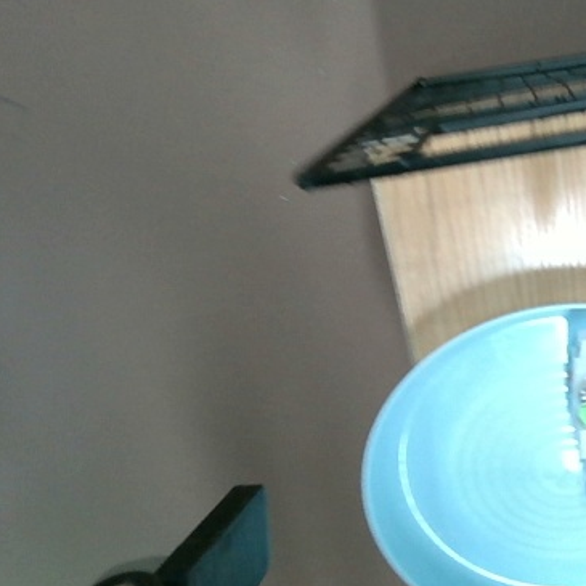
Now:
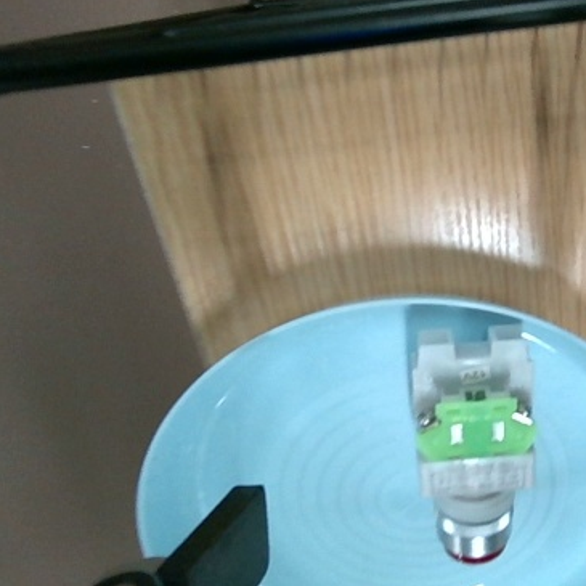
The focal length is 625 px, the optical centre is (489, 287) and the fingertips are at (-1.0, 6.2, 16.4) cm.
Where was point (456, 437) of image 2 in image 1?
out of view
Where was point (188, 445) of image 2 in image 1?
[397, 427]
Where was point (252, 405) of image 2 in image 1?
[447, 391]
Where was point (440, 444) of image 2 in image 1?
out of view
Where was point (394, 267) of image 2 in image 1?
[557, 282]
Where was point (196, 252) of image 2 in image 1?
[414, 273]
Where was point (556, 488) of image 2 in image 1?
out of view
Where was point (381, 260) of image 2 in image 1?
[548, 277]
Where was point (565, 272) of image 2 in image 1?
out of view
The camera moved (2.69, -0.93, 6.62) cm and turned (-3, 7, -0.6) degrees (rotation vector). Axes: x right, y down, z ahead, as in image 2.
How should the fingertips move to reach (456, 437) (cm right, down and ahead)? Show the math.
In image 1: out of view, so can't triangulate
Depth ≈ 18.8 cm
Right of the camera = (x - centre x) · depth / focal length = (456 - 489) · 18.8 / 625 = -1.0 cm
Down from the camera = (y - centre y) · depth / focal length = (437 - 287) · 18.8 / 625 = 4.5 cm
From the fingertips = (right, down, depth) - fingertips = (-1.0, 4.5, 18.8) - (-1.0, 6.2, 16.4) = (0.0, -1.7, 2.4) cm
Between the fingers? no
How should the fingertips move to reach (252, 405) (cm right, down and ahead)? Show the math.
In image 1: (447, 391)
Lens distortion: small
Without the rotation = (447, 391) rotated by (3, -7, 0.6) degrees = (369, 358)
Parallax in x = 369 - 252 = 117 px
Pixels from centre = 369 - 489 = -120 px
Depth = (focal length · move right - pixels from centre · move ahead) / parallax = (625 · 2.69 - (-120) · 6.62) / 117 = (1681.25 - (-794.4)) / 117 = 2475.65 / 117 = 21.2 cm
Right of the camera = (x - centre x) · depth / focal length = (252 - 489) · 21.2 / 625 = -8.0 cm
Down from the camera = (y - centre y) · depth / focal length = (405 - 287) · 21.2 / 625 = 4.0 cm
From the fingertips = (right, down, depth) - fingertips = (-8.0, 4.0, 21.2) - (-1.0, 6.2, 16.4) = (-7.0, -2.2, 4.8) cm
Between the fingers? no
